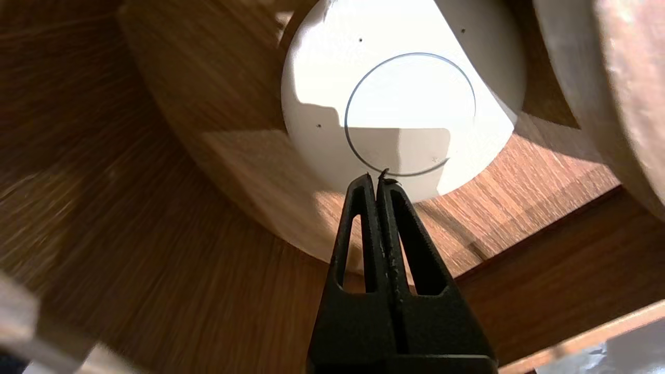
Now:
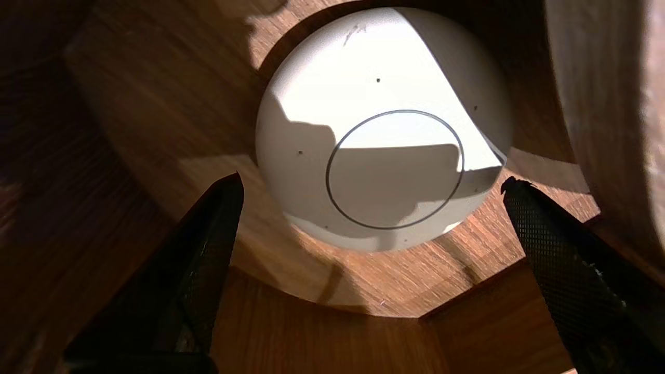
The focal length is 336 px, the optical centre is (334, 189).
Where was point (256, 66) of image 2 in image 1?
[285, 24]
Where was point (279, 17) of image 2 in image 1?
out of view
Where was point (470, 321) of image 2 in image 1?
[488, 290]
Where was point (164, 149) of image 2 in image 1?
[200, 105]
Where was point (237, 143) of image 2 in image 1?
[266, 100]
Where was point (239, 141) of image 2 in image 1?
[268, 97]
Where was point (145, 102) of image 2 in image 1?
[185, 59]
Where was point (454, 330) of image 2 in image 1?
[472, 299]
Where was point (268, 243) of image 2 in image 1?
[293, 202]
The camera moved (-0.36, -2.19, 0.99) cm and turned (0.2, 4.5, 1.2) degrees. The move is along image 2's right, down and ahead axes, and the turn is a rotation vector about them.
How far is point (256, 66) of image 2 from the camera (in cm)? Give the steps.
Same point in image 1: (285, 24)
Lens distortion: small
Corrected for the turn = (285, 24) rotated by (-0.2, -4.5, -1.2) degrees = (254, 24)
Shift in y = 24 - 66 = -42 px
Pixels from centre = 24 - 189 = -165 px
Depth = (focal length * move down - pixels from centre * move ahead) / shift = (336 * (-2.19) - (-165) * 0.99) / (-42) = (-735.84 - (-163.35)) / (-42) = -572.49 / (-42) = 13.6 cm
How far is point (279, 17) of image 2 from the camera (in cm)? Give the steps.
Same point in image 1: out of view, so can't triangulate
Depth: about 12.6 cm
